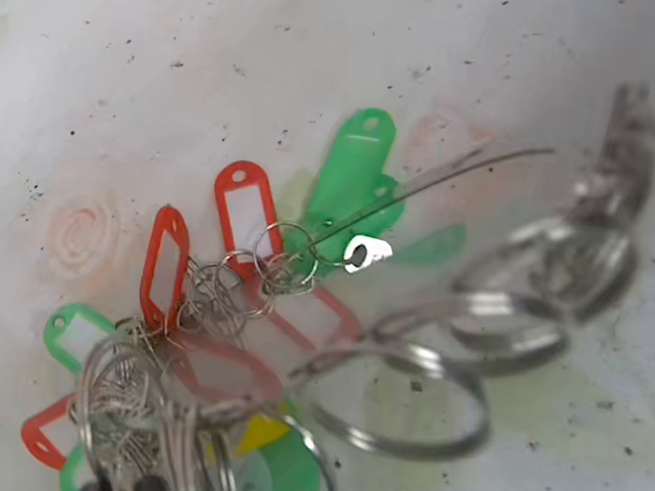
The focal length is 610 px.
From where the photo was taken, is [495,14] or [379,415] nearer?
[379,415]

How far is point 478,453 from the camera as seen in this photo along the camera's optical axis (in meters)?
0.22

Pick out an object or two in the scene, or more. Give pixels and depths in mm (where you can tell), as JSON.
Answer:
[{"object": "keys", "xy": [241, 209], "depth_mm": 250}, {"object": "keyring", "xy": [511, 305]}]

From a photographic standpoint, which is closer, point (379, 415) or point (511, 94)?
point (379, 415)

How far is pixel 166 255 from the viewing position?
24.6 cm

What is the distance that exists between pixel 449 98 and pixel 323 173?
0.05 metres

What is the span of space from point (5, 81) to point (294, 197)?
162 millimetres

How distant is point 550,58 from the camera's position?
260mm

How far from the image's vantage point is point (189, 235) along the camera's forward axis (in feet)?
0.82

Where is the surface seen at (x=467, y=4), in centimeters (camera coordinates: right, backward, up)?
(5.2, -27.0, 9.2)

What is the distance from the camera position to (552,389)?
0.23 metres

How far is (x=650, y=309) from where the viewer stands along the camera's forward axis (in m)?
0.23

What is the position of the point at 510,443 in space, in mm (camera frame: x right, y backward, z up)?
(50, -223, -55)

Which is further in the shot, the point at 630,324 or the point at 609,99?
the point at 609,99

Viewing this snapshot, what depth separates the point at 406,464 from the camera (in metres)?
0.22

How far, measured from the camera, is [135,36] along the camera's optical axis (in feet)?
0.92

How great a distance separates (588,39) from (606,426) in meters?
0.13

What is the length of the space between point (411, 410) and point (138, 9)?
0.20 meters
